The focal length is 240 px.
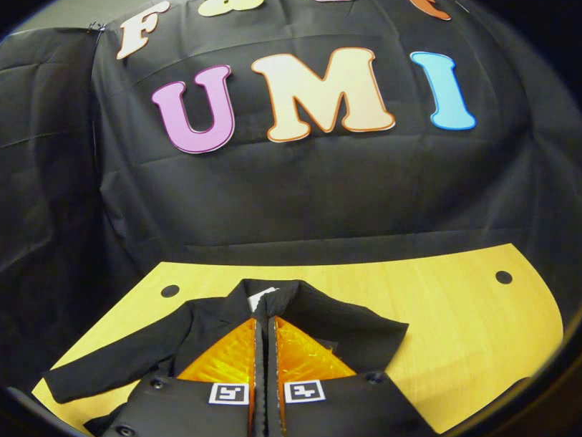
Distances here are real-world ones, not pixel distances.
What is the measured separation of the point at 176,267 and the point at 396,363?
645 mm

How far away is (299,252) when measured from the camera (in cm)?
80.1

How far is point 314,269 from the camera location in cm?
57.7

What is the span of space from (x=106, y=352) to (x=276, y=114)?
78.8cm

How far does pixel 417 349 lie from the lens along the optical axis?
28.9cm

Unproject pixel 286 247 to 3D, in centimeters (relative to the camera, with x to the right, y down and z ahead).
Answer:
(-1.3, 11.0, 79.9)

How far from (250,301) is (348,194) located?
0.441 metres

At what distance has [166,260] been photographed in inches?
34.93

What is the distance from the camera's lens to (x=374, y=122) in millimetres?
584

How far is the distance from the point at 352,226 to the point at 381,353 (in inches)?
19.90

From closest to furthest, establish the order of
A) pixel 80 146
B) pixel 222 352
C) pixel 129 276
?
1. pixel 222 352
2. pixel 80 146
3. pixel 129 276

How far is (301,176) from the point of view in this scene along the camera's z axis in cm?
68.9

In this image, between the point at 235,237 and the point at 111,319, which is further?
the point at 235,237

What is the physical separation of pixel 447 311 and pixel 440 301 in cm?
3.6

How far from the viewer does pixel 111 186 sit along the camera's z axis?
70.3 centimetres

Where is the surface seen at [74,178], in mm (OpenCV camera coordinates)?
(-829, -208, 619)

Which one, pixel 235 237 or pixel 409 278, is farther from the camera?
pixel 235 237

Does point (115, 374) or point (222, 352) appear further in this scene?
point (115, 374)

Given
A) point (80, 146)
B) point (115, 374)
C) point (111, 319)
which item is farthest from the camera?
point (80, 146)

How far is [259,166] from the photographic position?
0.696 metres

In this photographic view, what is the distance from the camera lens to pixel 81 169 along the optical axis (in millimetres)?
646

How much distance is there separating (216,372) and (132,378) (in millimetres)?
372

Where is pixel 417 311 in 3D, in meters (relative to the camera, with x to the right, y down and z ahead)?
(0.253, 0.194, 0.375)
